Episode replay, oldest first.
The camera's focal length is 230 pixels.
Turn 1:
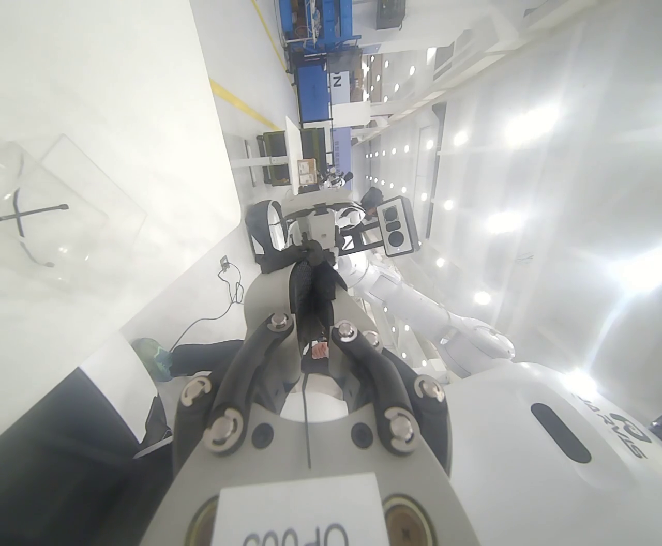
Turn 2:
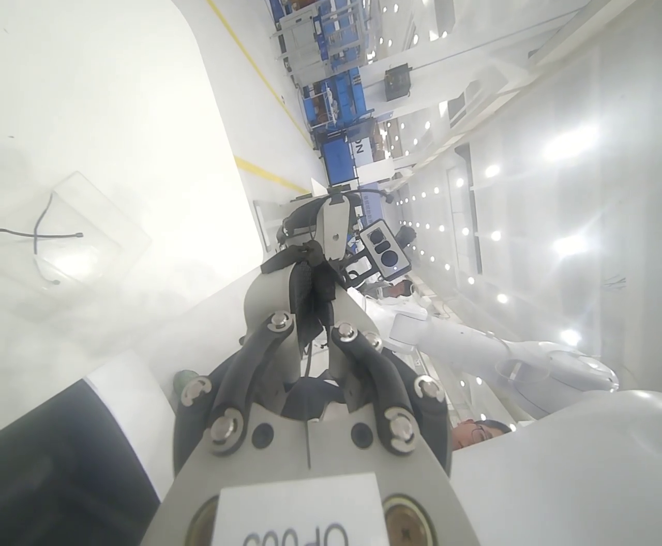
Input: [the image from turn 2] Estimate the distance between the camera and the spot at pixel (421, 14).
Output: about 4.55 metres
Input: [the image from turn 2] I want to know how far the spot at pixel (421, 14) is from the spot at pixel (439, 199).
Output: about 3.80 metres
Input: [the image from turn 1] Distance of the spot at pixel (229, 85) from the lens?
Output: about 2.13 metres
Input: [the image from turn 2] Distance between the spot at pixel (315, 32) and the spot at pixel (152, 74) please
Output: about 5.20 metres
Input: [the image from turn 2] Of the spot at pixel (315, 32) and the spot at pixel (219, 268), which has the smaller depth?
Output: the spot at pixel (219, 268)
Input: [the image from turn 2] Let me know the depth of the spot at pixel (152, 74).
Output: about 0.39 metres
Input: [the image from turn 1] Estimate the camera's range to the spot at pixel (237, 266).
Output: about 2.06 metres
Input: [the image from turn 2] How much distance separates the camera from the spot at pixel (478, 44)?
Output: about 4.25 metres
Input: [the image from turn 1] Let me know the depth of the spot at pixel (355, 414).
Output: about 0.07 metres
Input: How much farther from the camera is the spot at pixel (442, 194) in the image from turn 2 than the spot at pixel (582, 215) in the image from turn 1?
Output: 2.76 metres
